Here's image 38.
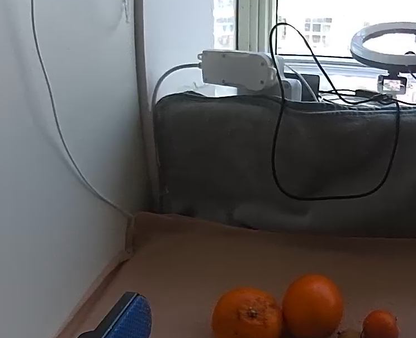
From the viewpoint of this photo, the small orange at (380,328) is 10.8 inches away.
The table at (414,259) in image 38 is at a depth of 15.4 inches.
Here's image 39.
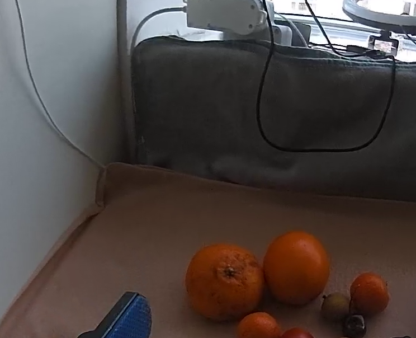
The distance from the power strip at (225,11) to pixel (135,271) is 13.0 inches.
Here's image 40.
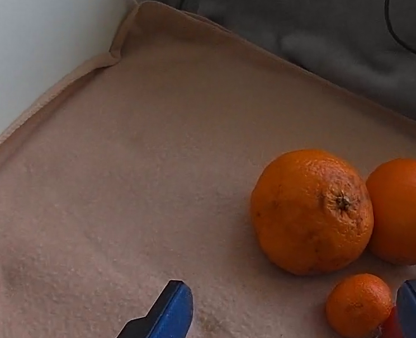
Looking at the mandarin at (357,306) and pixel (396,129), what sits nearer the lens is the mandarin at (357,306).
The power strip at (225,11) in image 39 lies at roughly 16.2 inches from the camera.
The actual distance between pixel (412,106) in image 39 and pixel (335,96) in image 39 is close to 3.8 inches.
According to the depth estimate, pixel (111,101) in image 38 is 17.4 inches from the camera.
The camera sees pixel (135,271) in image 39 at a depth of 13.8 inches.
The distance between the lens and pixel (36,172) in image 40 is 8.0 inches.
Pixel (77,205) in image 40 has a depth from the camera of 7.6 inches.
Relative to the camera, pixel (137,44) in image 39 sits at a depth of 17.9 inches.
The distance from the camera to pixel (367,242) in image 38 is 17.0 inches.
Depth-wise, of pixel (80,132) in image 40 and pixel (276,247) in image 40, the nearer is pixel (276,247) in image 40.
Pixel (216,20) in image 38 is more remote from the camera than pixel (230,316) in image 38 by 25.8 inches.
